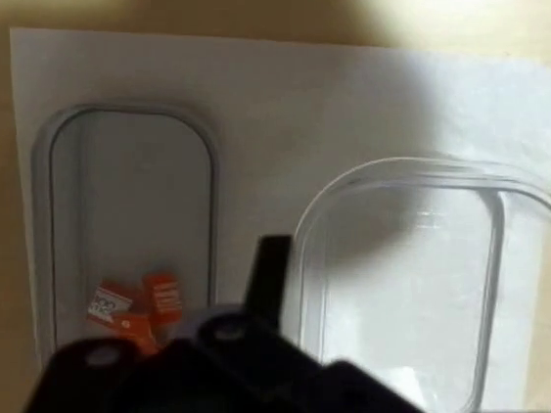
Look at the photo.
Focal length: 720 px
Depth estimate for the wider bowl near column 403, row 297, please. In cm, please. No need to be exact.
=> 39
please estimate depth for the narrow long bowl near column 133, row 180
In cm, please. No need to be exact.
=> 38
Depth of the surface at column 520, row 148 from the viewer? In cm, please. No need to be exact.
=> 37
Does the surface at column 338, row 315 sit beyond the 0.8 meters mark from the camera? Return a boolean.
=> False
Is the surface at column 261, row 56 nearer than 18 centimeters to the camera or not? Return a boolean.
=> False
